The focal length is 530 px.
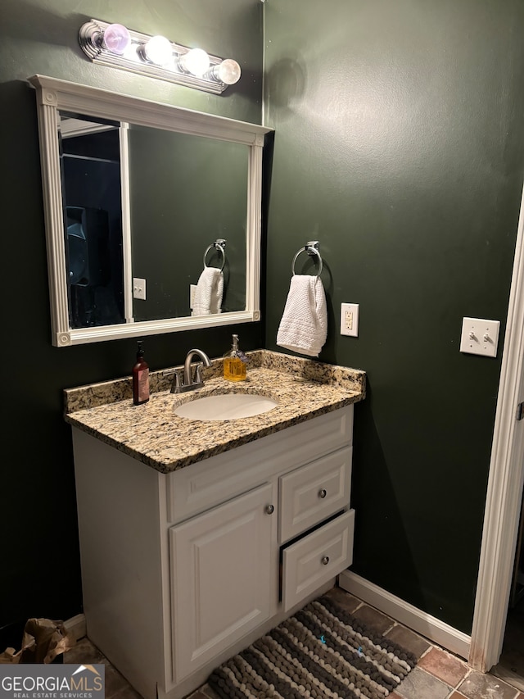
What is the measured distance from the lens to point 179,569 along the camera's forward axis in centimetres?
146

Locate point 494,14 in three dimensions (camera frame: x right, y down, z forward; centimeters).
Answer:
(65, -94, 148)

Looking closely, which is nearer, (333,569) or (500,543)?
(500,543)

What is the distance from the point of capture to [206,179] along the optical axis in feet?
6.57

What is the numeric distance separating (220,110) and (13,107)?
0.75 m

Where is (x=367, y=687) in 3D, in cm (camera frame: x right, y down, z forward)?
(33, 106, 166)

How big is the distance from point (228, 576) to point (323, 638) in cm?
52

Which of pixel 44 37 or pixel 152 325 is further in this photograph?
pixel 152 325

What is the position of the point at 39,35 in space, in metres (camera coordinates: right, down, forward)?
(-0.63, -0.89, 1.50)

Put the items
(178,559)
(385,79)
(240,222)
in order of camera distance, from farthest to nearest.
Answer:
(240,222), (385,79), (178,559)

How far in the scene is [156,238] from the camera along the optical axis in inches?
74.7

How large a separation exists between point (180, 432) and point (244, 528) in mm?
372

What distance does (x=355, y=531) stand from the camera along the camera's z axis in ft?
6.82

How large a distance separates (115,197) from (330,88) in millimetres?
849

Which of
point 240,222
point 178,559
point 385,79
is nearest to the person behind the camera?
point 178,559

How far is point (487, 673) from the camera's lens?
5.74 feet

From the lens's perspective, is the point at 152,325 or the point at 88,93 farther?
the point at 152,325

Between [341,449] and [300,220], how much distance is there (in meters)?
0.89

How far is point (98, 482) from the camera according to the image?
1.64 metres

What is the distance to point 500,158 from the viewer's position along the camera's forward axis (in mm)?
1521

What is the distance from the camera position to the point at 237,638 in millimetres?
1682

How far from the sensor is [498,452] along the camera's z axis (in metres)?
1.64

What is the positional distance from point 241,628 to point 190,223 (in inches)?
55.8
